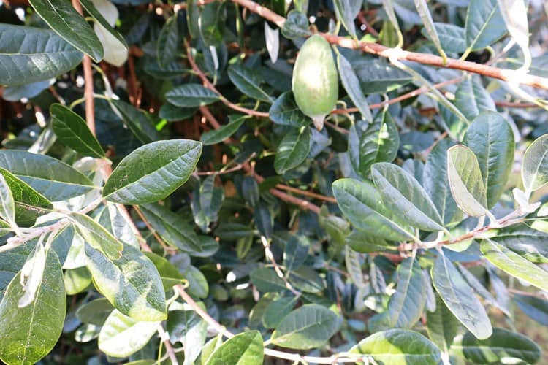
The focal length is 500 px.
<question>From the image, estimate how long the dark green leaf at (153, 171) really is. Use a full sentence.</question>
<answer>The span of the dark green leaf at (153, 171) along its longest direction is 5.1 cm.</answer>
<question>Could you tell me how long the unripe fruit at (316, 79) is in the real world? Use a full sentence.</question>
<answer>The length of the unripe fruit at (316, 79) is about 5.3 cm.</answer>
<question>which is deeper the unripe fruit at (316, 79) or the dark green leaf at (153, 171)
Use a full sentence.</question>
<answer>From the camera's viewpoint, the farther of the unripe fruit at (316, 79) and the dark green leaf at (153, 171) is the unripe fruit.</answer>
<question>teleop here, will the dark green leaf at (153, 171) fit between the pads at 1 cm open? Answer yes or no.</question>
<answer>no</answer>
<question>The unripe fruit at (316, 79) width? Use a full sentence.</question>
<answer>Side to side, the width of the unripe fruit at (316, 79) is about 2.5 cm.</answer>
